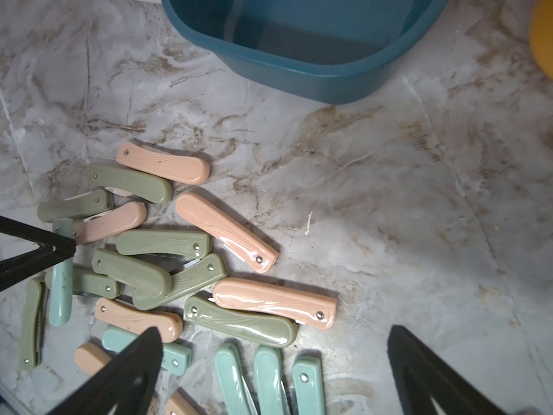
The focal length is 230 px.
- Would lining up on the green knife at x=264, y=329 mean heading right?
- No
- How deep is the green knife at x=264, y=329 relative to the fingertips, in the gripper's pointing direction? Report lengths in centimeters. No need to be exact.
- 6 centimeters in the pointing direction.
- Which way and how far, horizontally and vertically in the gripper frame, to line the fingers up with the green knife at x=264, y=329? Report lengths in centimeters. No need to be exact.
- Move 1 centimeter to the left and 7 centimeters down.
